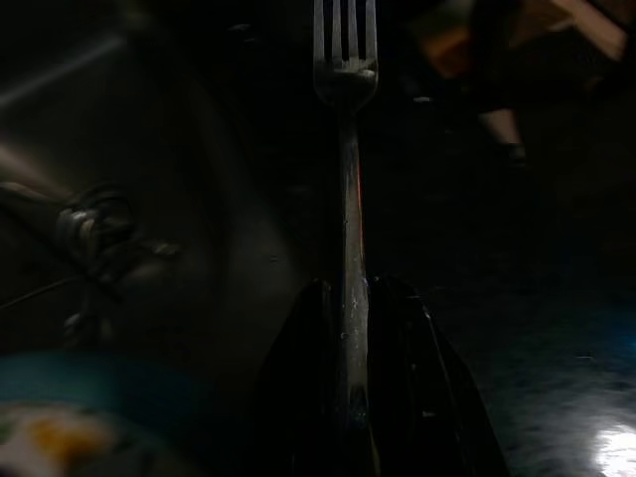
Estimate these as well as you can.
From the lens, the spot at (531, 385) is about 12 cm away.
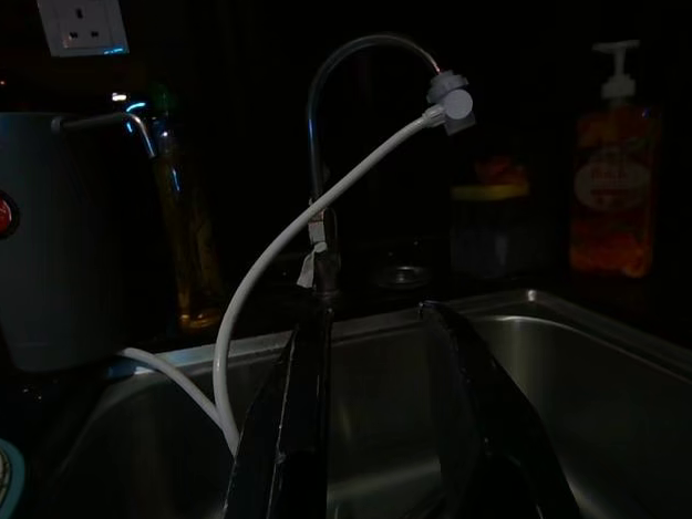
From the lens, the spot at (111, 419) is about 40 cm away.
